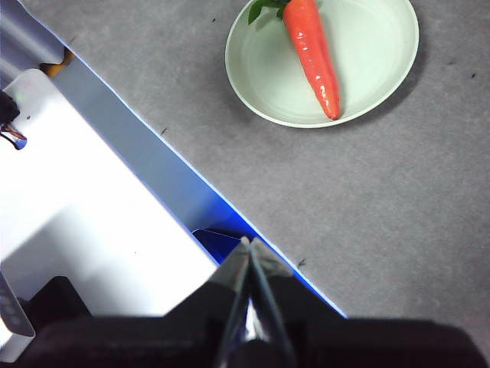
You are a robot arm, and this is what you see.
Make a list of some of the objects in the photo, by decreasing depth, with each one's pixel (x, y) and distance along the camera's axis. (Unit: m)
- light green plate: [374, 44]; 0.370 m
- orange carrot: [302, 19]; 0.359 m

